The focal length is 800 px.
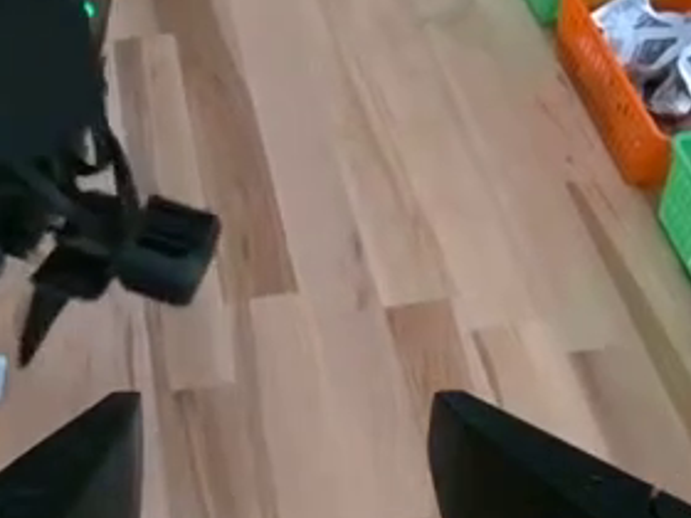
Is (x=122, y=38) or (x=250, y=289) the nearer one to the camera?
(x=250, y=289)

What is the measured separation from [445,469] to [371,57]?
497 mm

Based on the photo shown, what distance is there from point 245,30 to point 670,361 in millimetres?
348

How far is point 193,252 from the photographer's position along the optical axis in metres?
0.315

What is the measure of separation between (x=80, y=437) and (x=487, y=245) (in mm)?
419

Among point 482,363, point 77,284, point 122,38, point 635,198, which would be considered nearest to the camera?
point 77,284

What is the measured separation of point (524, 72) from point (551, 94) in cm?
2.6

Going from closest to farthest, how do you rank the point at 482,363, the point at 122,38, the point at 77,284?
the point at 77,284
the point at 482,363
the point at 122,38

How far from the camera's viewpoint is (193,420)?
404mm

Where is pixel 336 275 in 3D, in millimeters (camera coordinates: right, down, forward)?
(-7, 9, 464)

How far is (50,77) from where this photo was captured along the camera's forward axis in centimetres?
20.6

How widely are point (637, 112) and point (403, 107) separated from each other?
14.1cm

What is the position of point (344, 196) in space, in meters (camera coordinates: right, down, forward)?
(-0.003, -0.038, 0.498)

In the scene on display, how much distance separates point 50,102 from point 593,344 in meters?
0.338

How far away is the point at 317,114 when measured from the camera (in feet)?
1.755

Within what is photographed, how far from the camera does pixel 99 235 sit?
0.314 meters

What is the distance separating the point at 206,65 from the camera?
55.1 cm

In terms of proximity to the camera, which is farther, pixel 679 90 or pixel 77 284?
pixel 679 90

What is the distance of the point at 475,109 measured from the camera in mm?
551

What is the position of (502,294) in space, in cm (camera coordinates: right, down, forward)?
(8.6, 2.1, 47.0)

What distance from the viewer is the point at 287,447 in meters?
0.403

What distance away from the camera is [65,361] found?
414 millimetres

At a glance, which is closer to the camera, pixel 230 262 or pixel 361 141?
pixel 230 262
